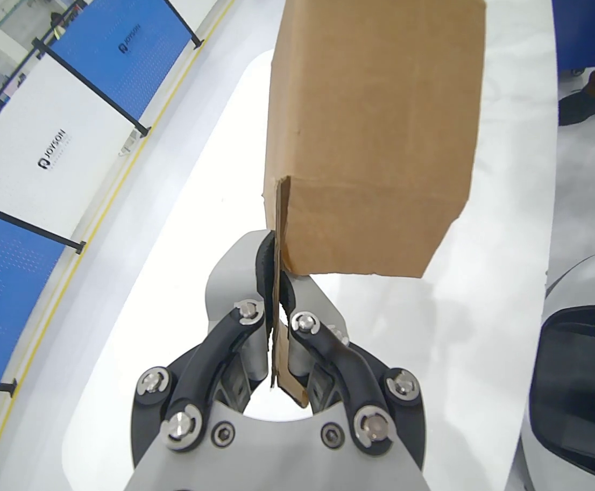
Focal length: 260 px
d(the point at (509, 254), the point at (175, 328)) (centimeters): 43
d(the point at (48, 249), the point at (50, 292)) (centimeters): 39
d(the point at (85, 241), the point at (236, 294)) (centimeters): 287
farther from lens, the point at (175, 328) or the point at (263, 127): point at (263, 127)
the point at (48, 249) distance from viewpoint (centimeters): 201
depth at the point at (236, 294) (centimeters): 9
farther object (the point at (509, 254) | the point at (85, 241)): point at (85, 241)
